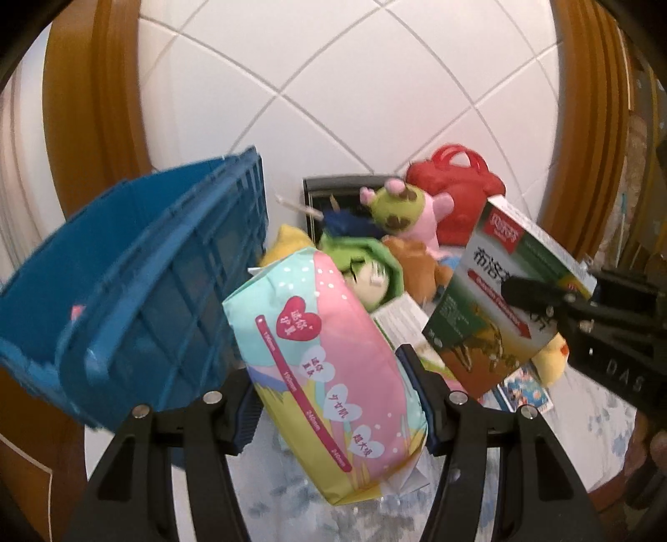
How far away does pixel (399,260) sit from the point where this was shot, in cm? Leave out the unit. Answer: 49.8
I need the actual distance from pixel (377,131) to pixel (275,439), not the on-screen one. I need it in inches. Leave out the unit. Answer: 29.9
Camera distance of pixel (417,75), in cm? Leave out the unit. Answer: 53.0
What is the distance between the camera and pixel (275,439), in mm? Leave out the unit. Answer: 328
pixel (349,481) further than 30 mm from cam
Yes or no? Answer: Yes
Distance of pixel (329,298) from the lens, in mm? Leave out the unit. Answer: 91
